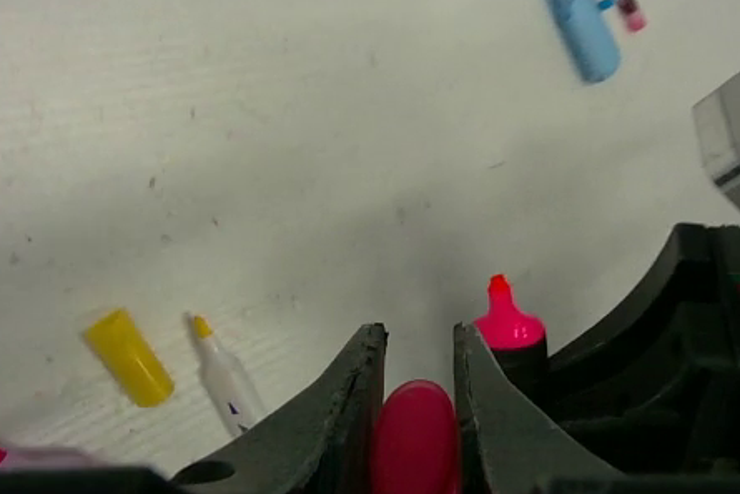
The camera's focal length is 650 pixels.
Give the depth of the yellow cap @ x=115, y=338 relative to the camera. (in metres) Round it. 0.20 metres.
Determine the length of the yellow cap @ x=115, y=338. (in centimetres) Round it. I make the yellow cap @ x=115, y=338 about 3 centimetres.
